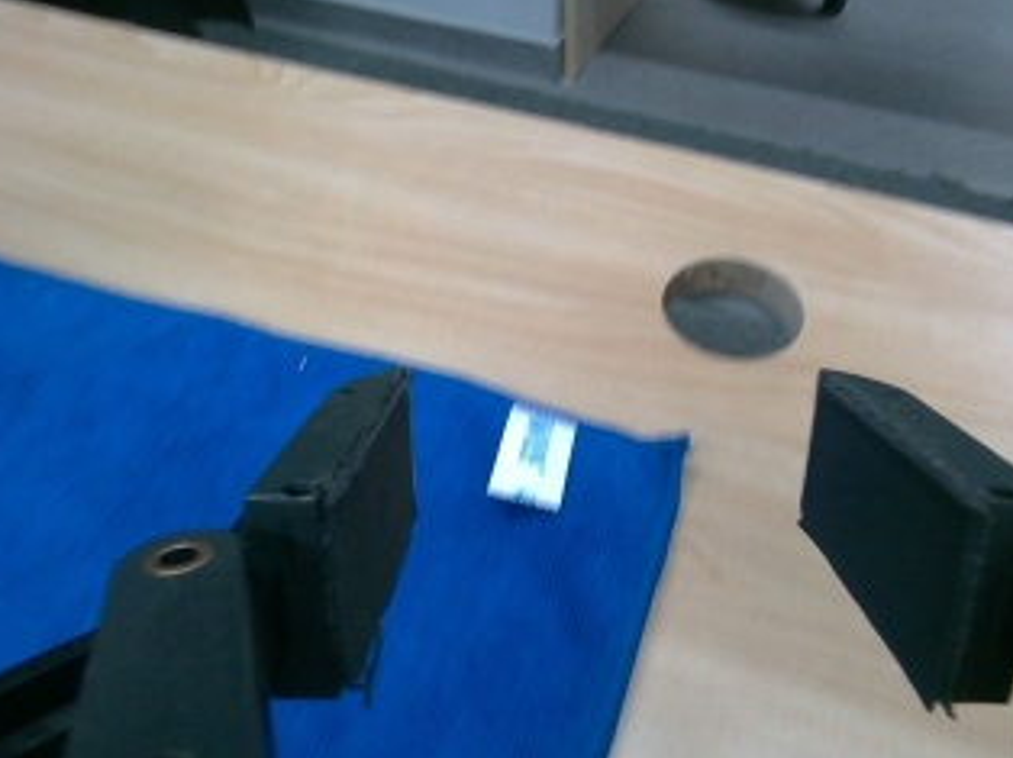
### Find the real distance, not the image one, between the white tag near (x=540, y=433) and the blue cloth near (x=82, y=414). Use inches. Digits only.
5.9

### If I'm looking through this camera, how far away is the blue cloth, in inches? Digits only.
8.8

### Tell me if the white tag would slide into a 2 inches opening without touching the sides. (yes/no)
Yes.

